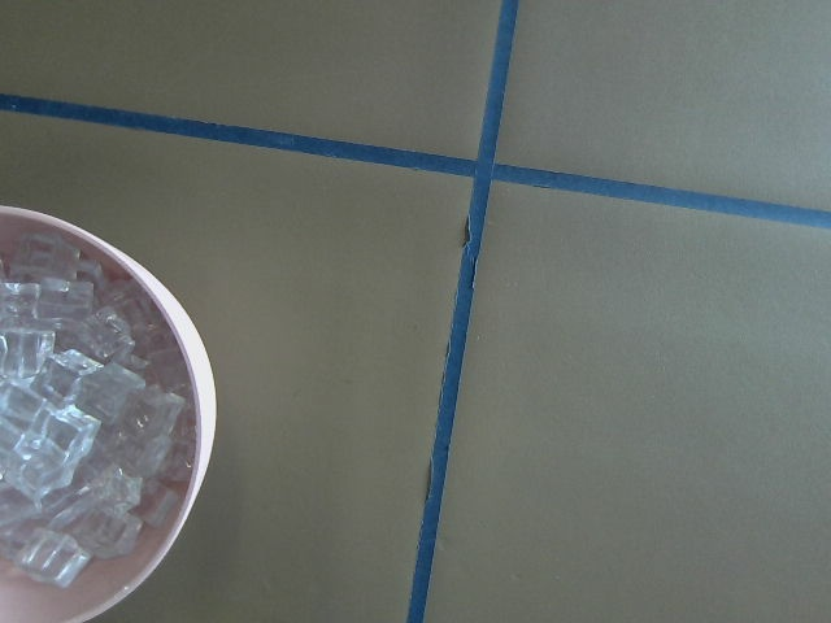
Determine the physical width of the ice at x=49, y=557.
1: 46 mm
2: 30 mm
2
